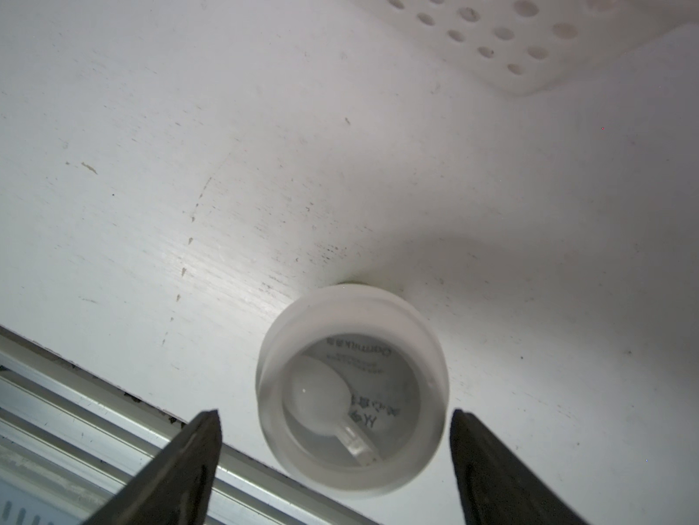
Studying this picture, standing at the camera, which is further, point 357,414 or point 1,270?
point 1,270

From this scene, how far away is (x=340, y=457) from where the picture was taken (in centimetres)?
11.0

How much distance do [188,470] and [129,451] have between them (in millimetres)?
177

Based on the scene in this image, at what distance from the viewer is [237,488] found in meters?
0.198

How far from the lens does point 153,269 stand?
6.76 inches

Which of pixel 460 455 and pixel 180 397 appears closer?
pixel 460 455

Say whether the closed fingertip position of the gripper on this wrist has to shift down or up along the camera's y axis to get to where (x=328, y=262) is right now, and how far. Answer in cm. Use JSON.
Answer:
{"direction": "up", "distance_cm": 5.0}

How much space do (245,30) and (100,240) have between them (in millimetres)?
141

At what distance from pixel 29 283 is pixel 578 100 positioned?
33.3cm

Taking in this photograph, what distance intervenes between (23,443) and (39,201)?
0.526 feet

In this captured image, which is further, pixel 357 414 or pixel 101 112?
pixel 101 112

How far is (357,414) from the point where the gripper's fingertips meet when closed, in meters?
0.021

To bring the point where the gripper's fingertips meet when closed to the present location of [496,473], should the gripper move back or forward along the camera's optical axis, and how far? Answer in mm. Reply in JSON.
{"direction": "back", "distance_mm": 23}

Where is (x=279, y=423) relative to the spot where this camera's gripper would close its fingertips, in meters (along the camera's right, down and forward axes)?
(-0.020, 0.004, 0.010)

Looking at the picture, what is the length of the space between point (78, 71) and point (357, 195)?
0.554ft

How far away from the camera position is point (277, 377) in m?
0.102

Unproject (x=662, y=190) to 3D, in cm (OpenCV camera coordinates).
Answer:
(16.4, -3.5, 16.6)

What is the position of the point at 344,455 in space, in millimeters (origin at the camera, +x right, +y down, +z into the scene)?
(-2, 67, 111)

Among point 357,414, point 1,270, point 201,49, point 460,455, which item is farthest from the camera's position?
point 1,270

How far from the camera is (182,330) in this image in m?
0.178

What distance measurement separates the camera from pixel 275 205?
0.544 ft

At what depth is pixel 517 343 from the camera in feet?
0.590

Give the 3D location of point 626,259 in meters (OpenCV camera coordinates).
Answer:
(0.151, -0.001, 0.172)

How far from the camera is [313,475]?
0.105m

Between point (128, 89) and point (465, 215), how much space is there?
0.198 meters

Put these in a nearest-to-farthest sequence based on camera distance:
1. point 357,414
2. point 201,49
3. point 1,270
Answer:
point 357,414 → point 201,49 → point 1,270

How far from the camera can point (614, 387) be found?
18.5 centimetres
